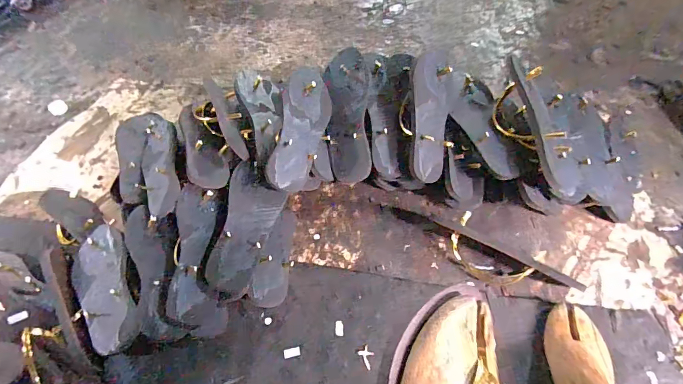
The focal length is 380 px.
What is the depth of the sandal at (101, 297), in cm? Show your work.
Edge pixels: (98, 226), (114, 353)
Physical size ≈ 20.7 cm
Size in pixels = √((114 - 98)² + (353 - 226)²) = 128 px
Depth = focal length · physical size / size in pixels = 380 · 20.7 / 128 = 61.5 cm
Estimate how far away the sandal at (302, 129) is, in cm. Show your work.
Edge pixels: (316, 68), (286, 191)
Physical size ≈ 22.4 cm
Size in pixels = √((316 - 286)² + (191 - 68)²) = 127 px
Depth = focal length · physical size / size in pixels = 380 · 22.4 / 127 = 67.0 cm
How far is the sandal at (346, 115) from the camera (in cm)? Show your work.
Edge pixels: (346, 48), (348, 184)
Physical size ≈ 25.9 cm
Size in pixels = √((348 - 346)² + (184 - 48)²) = 136 px
Depth = focal length · physical size / size in pixels = 380 · 25.9 / 136 = 72.4 cm
